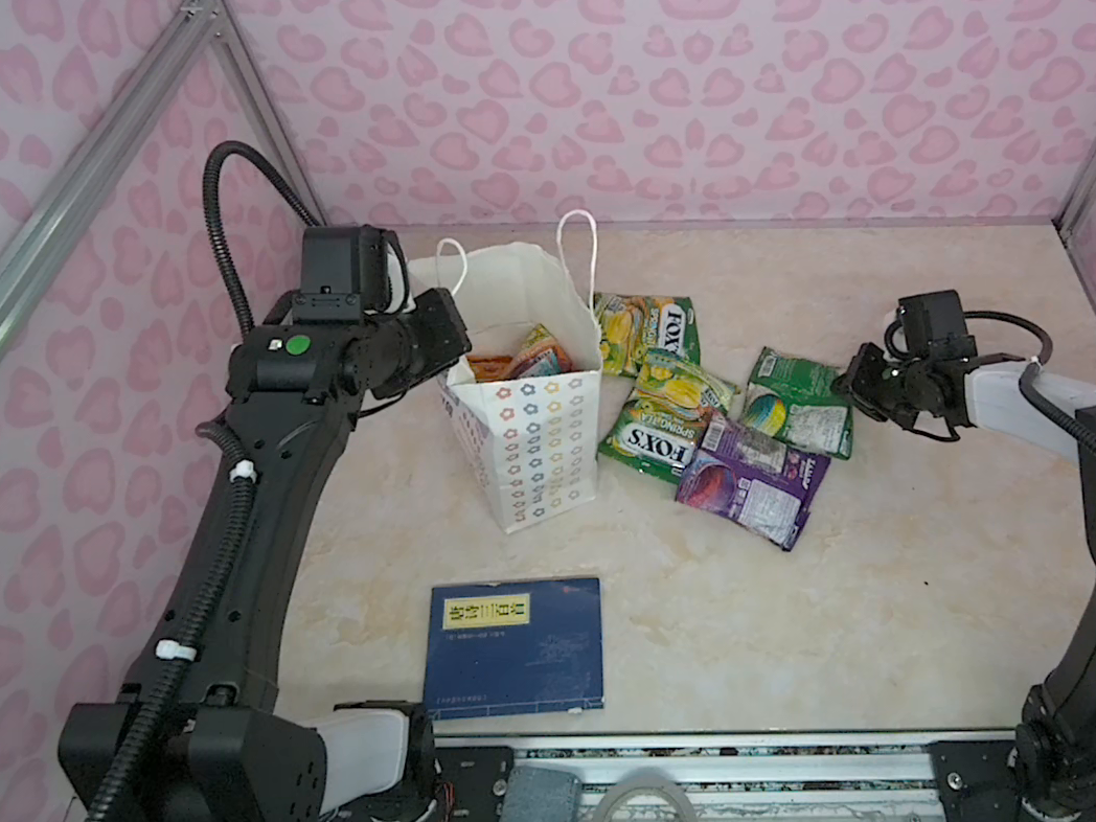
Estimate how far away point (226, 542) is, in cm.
43.3
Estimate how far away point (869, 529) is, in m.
0.919
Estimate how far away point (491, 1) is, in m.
0.981
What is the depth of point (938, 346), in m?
0.800
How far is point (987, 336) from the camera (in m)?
1.104
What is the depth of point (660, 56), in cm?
104.4
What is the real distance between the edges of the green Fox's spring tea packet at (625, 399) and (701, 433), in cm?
10.6
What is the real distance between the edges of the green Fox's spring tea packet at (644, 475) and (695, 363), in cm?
15.7
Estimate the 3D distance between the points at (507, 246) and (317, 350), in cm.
34.7
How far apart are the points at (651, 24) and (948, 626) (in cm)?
79.7
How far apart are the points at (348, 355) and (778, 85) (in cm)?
74.5
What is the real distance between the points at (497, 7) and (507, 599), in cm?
70.7
